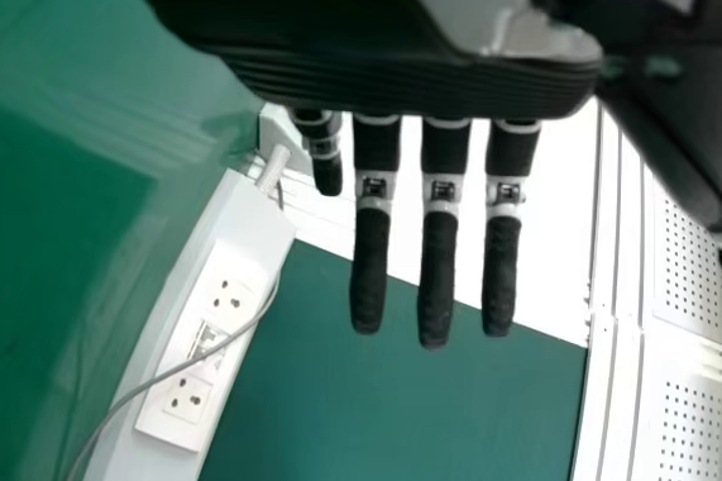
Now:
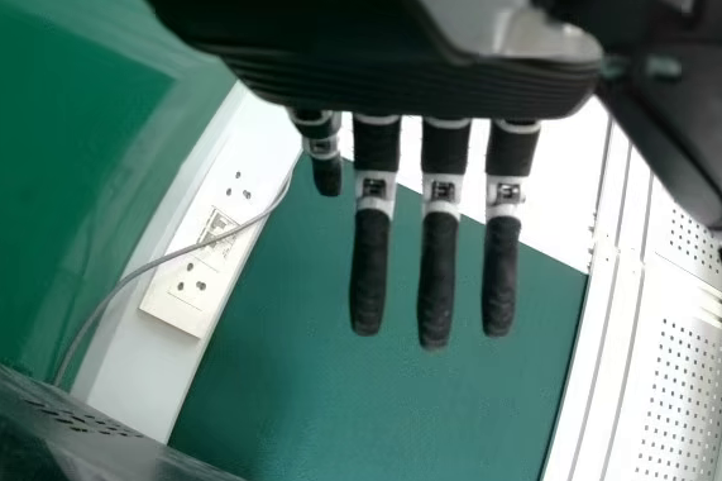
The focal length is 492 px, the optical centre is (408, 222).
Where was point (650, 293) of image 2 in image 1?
[651, 358]
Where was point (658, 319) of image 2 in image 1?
[661, 383]
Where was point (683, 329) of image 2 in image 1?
[687, 389]
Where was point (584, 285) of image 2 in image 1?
[584, 359]
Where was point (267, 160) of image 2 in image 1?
[253, 265]
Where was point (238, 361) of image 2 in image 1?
[239, 473]
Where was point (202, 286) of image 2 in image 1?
[197, 400]
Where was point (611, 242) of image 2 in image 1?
[608, 311]
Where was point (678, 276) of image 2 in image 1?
[678, 336]
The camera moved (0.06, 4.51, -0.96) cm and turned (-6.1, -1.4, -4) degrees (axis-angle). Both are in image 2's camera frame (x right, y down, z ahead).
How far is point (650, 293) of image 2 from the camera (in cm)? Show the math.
Match in image 1: (651, 358)
Lens distortion: too large to triangulate
Depth ≈ 61.9 cm
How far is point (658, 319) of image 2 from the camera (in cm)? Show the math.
Match in image 1: (661, 383)
Lens distortion: too large to triangulate
Depth ≈ 60.8 cm
